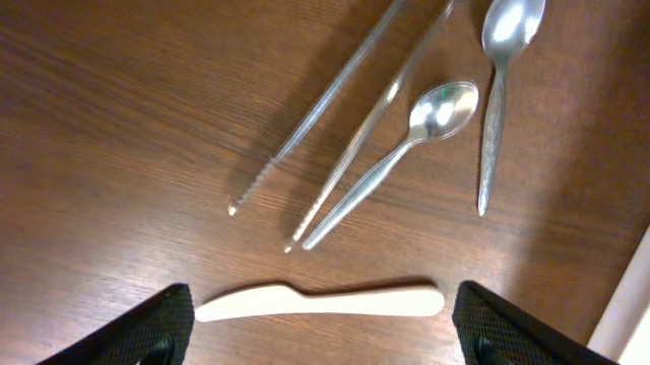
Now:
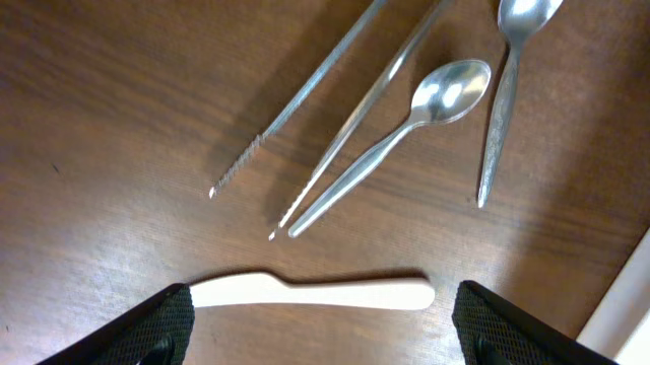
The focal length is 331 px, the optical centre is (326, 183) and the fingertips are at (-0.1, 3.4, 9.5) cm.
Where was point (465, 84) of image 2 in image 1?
[456, 104]
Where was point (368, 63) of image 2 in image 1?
[367, 89]
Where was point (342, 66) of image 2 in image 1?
[344, 93]
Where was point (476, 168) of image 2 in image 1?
[474, 179]
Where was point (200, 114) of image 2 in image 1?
[220, 141]
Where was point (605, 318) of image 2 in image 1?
[612, 319]
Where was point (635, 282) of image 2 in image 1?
[637, 282]
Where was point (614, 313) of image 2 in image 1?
[620, 314]
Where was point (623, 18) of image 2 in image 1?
[598, 35]
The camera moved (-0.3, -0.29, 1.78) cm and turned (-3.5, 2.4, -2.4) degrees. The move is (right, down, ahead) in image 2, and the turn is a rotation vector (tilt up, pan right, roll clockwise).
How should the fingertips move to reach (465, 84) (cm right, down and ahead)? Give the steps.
Same point in image 1: (456, 104)
Lens distortion: small
With the camera's turn undone = (456, 104) rotated by (3.5, -2.4, 2.4) degrees = (446, 89)
Shift in x = 446 - 465 = -19 px
Pixels from centre = 446 - 326 = 120 px
Depth = (focal length · move right - pixels from centre · move ahead) / shift = (331 · (-0.3) - 120 · 1.78) / (-19) = (-99.3 - 213.6) / (-19) = -312.9 / (-19) = 16.5 cm
Right of the camera = (x - centre x) · depth / focal length = (465 - 326) · 16.5 / 331 = 6.9 cm
Down from the camera = (y - centre y) · depth / focal length = (84 - 183) · 16.5 / 331 = -4.9 cm
From the fingertips = (right, down, depth) - fingertips = (6.9, -4.9, 16.5) - (-0.1, 3.4, 9.5) = (7.0, -8.3, 7.0) cm
Between the fingers? no
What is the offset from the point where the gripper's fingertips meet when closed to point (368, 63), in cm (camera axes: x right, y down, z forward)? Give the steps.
Same point in image 1: (367, 89)
Lens distortion: small, but the parallax is too slight for a reliable depth
Depth by eye ≈ 17.7 cm
Right of the camera = (x - centre x) · depth / focal length = (368 - 326) · 17.7 / 331 = 2.2 cm
Down from the camera = (y - centre y) · depth / focal length = (63 - 183) · 17.7 / 331 = -6.4 cm
From the fingertips = (right, down, depth) - fingertips = (2.2, -6.4, 17.7) - (-0.1, 3.4, 9.5) = (2.3, -9.8, 8.2) cm
Between the fingers? no
